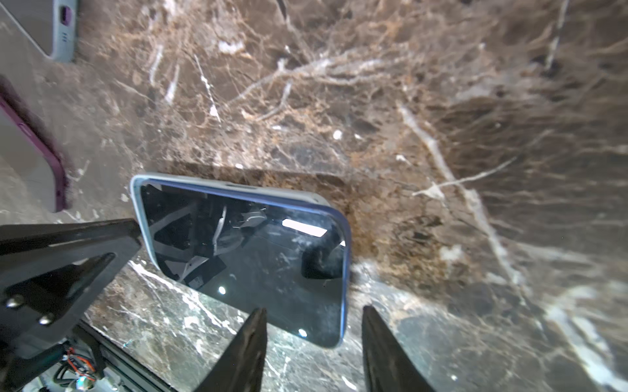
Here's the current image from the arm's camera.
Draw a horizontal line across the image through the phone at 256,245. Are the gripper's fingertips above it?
No.
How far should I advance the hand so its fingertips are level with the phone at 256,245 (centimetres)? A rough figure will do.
3 cm.
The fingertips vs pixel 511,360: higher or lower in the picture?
Higher.
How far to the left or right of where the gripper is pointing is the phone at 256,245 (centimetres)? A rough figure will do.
3 cm to the left.
